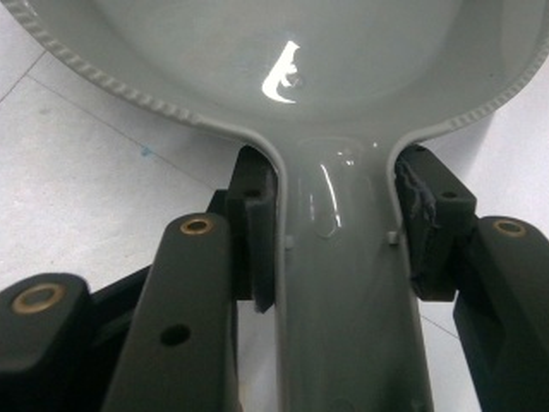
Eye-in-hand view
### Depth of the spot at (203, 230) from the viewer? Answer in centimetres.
About 7.8 cm from the camera.

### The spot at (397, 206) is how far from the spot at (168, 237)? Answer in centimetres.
The distance is about 5.3 cm.

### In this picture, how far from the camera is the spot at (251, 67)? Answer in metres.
It's about 0.117 m away.

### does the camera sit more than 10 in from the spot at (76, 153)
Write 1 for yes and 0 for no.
0

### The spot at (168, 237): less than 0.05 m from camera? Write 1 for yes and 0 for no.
0

